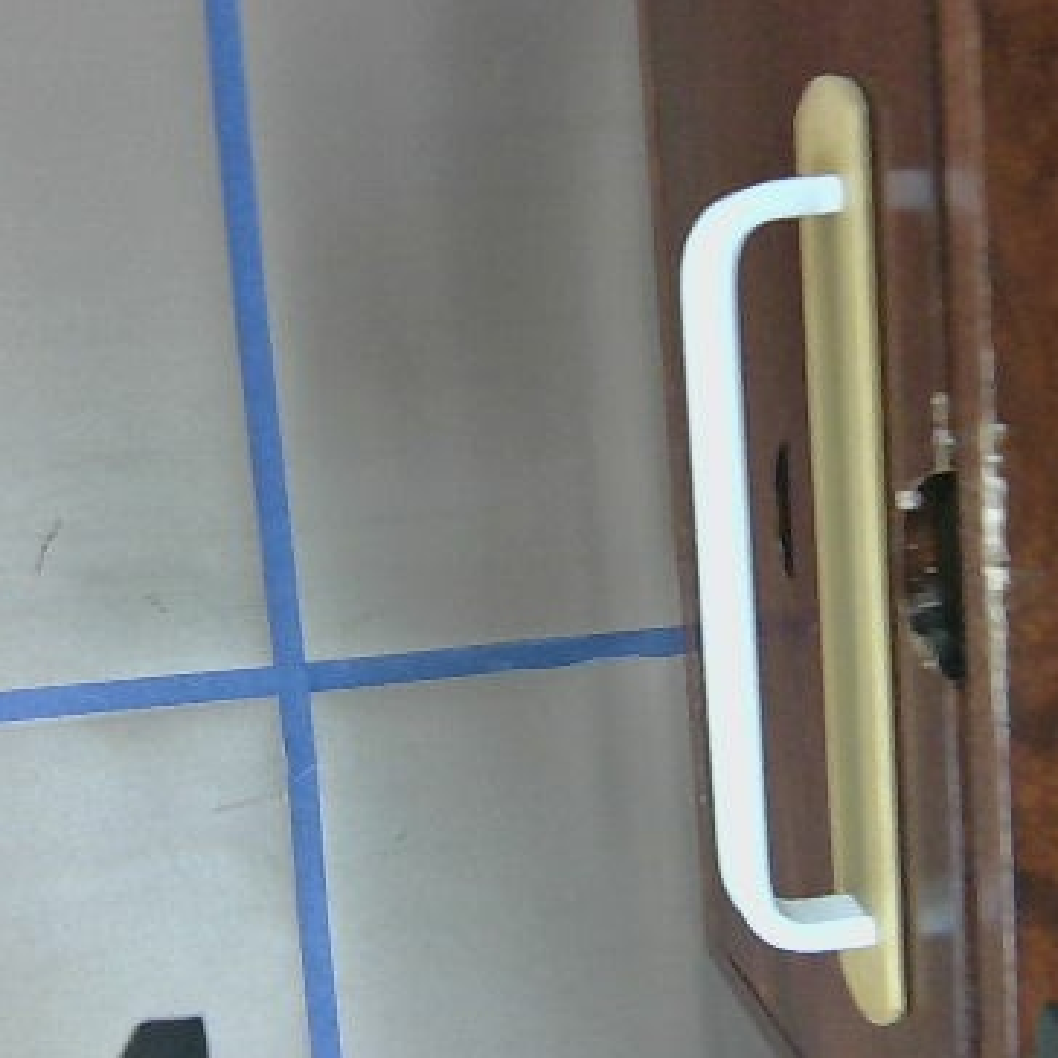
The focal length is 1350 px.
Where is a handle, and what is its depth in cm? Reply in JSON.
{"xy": [858, 922], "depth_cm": 29.6}
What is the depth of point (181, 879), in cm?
44.3
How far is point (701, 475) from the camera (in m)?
0.28
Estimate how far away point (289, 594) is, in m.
0.43
